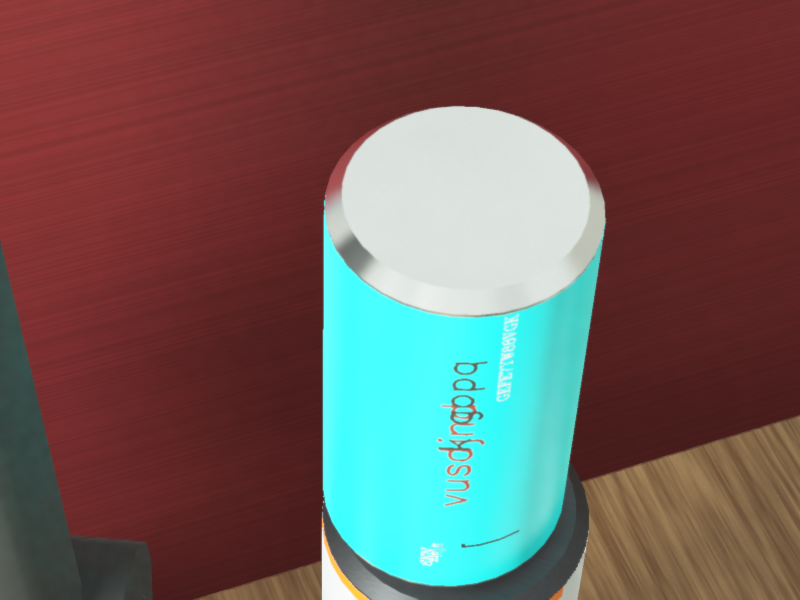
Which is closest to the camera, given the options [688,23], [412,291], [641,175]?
[412,291]

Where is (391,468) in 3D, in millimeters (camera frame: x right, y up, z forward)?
(-2, -42, 542)

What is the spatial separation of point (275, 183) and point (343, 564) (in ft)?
1.103

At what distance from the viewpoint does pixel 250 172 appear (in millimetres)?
890

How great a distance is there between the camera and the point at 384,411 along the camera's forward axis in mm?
526

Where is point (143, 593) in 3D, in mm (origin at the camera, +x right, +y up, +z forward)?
(-83, -95, 707)

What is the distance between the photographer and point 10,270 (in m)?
0.881

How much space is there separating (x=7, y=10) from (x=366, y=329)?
0.322 m

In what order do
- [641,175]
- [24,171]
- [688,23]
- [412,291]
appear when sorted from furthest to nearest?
[641,175] > [688,23] > [24,171] > [412,291]

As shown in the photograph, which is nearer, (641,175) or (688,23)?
(688,23)

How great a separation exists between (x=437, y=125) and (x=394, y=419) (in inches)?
2.82

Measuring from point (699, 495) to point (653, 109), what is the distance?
0.564 feet

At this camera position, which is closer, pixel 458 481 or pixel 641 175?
pixel 458 481

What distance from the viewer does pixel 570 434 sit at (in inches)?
22.05

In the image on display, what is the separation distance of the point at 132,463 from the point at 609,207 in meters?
0.250

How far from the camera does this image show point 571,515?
598 millimetres

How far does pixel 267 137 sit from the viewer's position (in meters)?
0.878

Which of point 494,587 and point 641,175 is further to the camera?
point 641,175

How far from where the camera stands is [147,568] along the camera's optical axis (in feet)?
2.334

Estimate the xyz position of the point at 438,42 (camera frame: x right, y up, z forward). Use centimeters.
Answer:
(1.5, 10.3, 87.4)

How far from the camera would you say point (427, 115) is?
52.4 centimetres

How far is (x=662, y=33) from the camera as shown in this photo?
92.0 cm

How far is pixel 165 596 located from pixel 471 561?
56.0 cm
